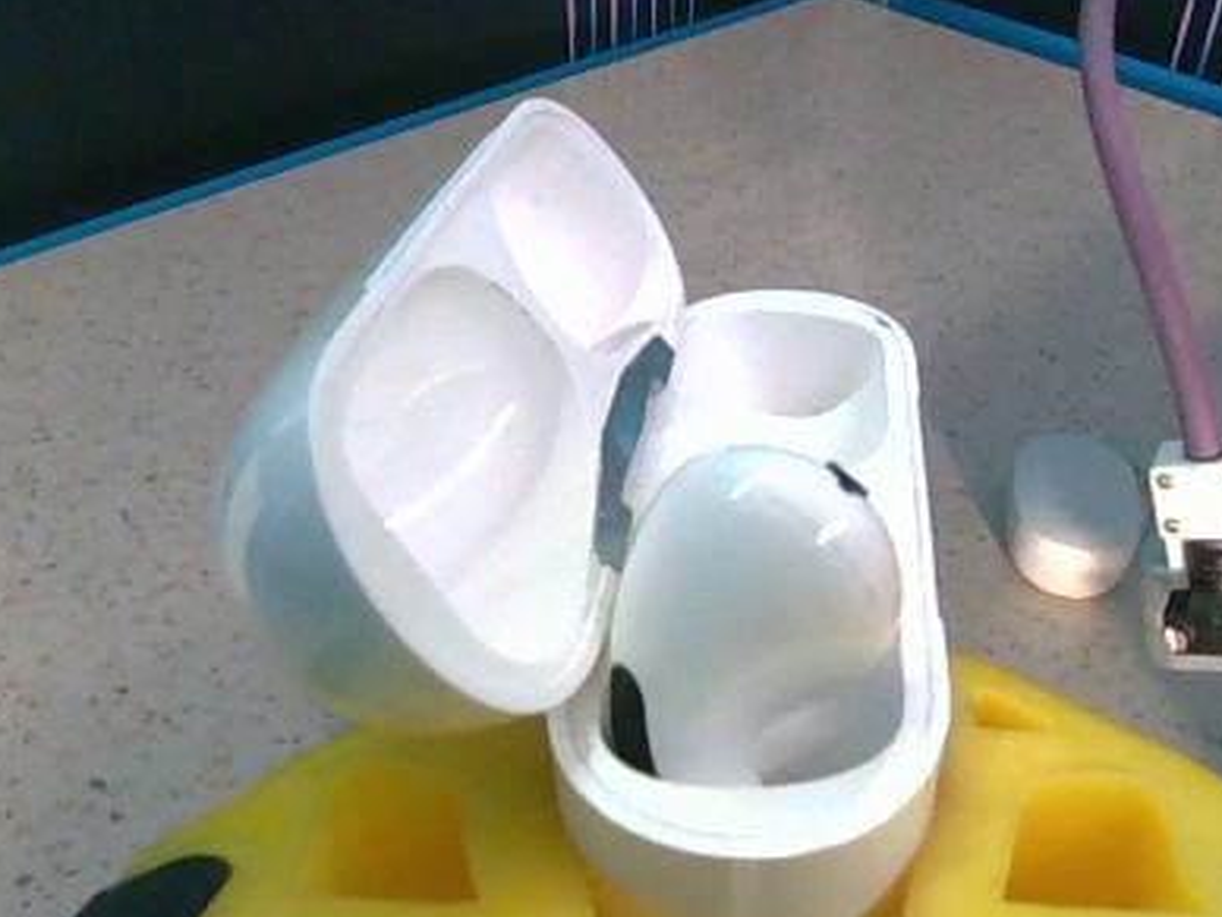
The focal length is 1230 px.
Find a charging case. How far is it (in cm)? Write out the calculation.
Position in the image: (445, 464)
Edges: (347, 290), (921, 834)
Span in pixels = sqrt((921 - 347)^2 + (834 - 290)^2) = 791 px
Physical span: about 4.0 cm
Distance from the camera = focal length * physical span / span in pixels = 1230 * 4.0 / 791 = 6.2 cm
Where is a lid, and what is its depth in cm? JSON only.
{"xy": [473, 392], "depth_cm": 6.9}
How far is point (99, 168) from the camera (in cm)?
57.0
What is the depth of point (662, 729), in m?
0.06
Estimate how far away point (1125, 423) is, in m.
0.47
